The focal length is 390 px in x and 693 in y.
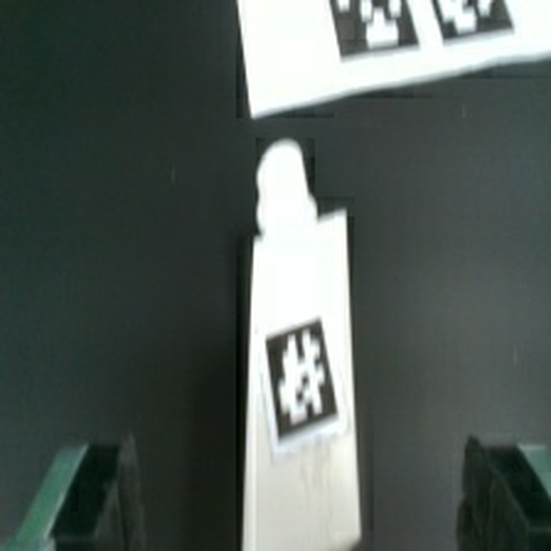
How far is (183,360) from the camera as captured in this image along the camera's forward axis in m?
0.163

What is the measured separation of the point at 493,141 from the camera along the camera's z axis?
205mm

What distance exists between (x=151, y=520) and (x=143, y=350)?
0.128 ft

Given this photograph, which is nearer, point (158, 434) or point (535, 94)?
point (158, 434)

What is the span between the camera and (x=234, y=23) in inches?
8.58

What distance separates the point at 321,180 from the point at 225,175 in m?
0.047

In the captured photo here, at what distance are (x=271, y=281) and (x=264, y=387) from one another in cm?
2.2

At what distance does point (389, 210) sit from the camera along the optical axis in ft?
0.621

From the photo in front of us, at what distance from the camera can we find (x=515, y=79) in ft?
0.716

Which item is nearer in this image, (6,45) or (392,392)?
(392,392)

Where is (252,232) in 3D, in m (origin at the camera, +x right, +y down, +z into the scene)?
(-0.013, -0.010, 0.181)

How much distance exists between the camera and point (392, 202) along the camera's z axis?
0.625ft

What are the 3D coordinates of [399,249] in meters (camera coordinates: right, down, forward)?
(0.057, -0.006, 0.183)

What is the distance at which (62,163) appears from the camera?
7.34 inches

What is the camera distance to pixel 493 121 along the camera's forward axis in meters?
0.209

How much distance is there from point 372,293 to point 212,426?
7.8cm

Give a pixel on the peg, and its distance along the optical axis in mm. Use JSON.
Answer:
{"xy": [286, 178], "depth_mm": 157}
